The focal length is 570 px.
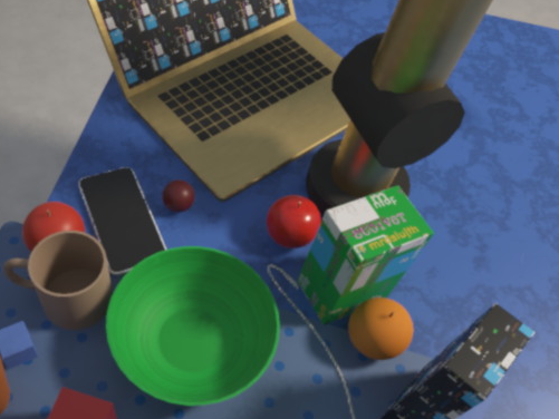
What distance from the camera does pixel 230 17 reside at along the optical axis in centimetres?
92.7

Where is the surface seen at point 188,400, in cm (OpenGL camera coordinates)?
(-9.4, -19.8, -57.1)

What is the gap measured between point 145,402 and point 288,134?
43.8 cm

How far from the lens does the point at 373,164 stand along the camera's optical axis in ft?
2.358

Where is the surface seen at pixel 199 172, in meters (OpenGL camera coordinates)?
(-0.111, 0.051, -0.782)

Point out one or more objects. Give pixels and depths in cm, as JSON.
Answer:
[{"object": "box", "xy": [362, 252], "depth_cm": 57.5}]

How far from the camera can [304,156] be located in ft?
2.778

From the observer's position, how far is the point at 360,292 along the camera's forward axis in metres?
0.653

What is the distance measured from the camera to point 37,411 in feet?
1.872

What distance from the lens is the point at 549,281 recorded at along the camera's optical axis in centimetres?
78.8

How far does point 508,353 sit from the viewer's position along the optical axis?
1.660 ft

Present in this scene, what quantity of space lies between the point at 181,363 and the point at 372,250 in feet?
0.808

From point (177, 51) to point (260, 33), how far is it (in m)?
0.161

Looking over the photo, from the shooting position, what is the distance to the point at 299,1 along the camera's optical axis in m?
1.063
